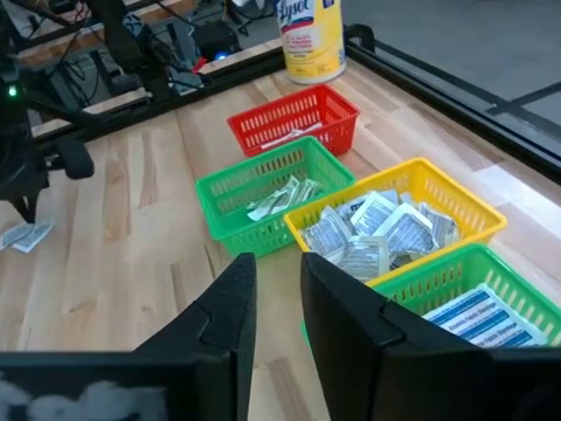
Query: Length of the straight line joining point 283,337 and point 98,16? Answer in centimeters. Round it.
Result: 61 cm.
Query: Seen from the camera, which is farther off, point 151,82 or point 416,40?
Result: Point 416,40.
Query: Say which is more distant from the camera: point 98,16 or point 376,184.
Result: Point 98,16.
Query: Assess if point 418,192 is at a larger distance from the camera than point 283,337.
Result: Yes.
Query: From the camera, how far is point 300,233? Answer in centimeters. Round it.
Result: 34 cm.
